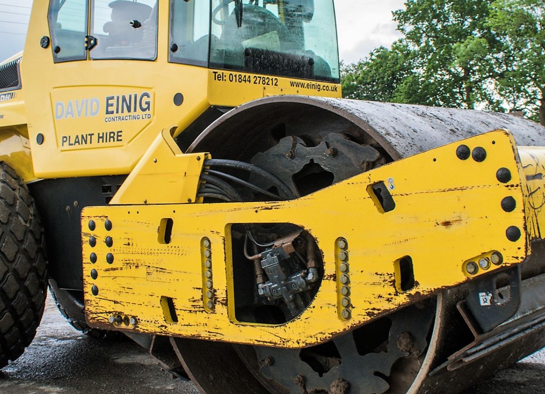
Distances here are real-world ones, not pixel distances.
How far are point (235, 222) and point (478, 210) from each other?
3.21 ft

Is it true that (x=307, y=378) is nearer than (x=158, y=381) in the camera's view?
Yes

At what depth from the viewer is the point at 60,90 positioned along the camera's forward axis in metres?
4.26

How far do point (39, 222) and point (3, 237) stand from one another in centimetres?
25

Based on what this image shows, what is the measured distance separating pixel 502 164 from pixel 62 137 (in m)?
2.57

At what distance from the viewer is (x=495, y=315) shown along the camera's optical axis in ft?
8.81

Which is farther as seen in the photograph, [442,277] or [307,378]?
[307,378]

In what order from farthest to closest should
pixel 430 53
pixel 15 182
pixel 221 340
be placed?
pixel 430 53 → pixel 15 182 → pixel 221 340

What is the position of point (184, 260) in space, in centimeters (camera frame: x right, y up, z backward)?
(-37, -26, -327)

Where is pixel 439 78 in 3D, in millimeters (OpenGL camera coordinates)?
(8621, 6139, -40484)

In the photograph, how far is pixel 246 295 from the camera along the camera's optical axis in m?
3.31

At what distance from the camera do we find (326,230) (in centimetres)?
290

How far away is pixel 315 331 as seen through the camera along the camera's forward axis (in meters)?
2.95

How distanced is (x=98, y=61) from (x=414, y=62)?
128ft

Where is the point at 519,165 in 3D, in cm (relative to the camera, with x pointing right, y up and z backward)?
(77, 10, -247)

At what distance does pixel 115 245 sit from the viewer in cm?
351

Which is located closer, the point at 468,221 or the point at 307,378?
the point at 468,221

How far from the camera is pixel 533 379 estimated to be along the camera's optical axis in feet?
14.1

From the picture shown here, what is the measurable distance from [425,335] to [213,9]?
1859 mm

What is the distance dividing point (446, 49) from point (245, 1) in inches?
1535

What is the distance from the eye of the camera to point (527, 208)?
254 cm

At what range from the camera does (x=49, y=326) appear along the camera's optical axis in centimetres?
640

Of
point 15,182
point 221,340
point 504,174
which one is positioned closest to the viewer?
point 504,174
